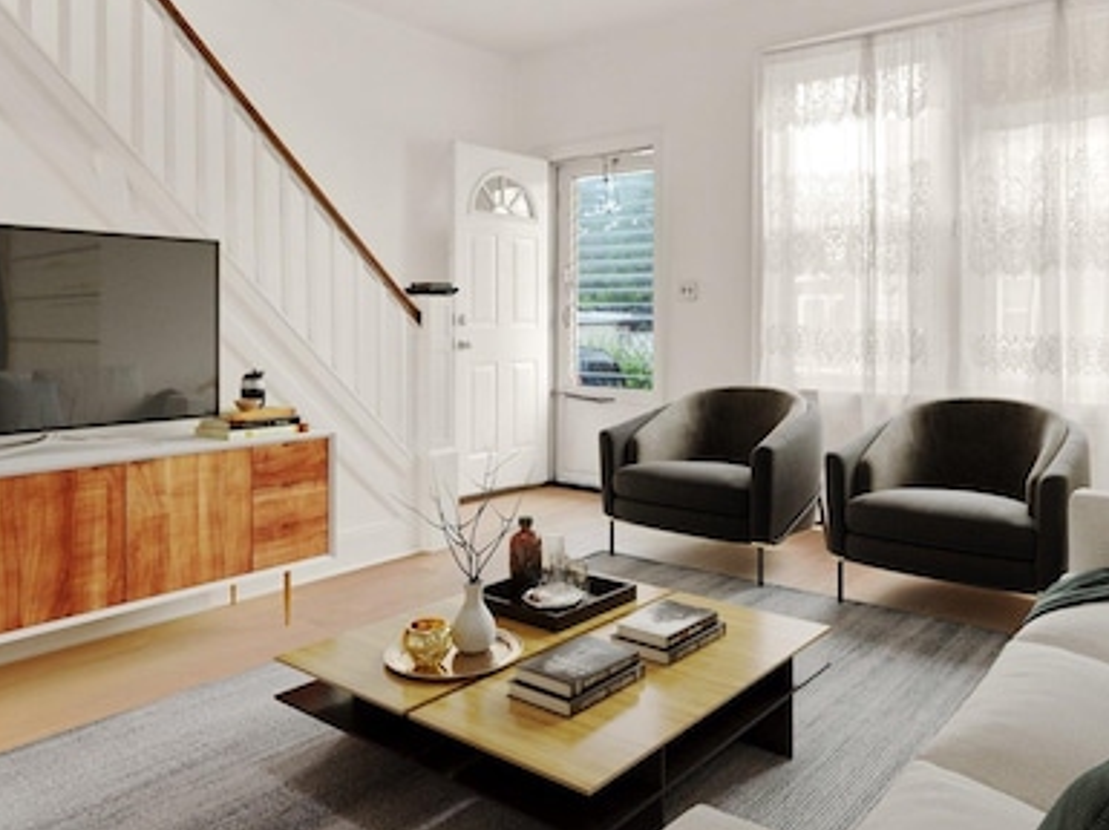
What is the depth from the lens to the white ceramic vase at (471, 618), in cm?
217.2
